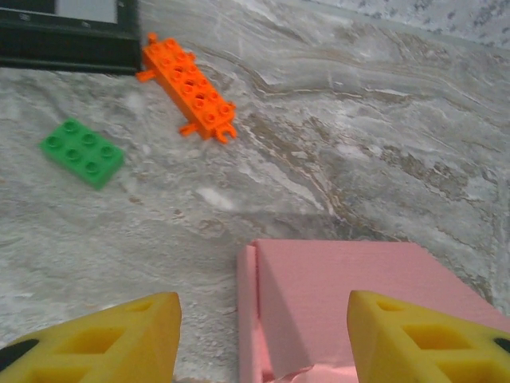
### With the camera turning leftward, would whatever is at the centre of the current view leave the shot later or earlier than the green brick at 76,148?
Earlier.

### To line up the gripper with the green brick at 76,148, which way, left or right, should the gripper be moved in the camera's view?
Left.

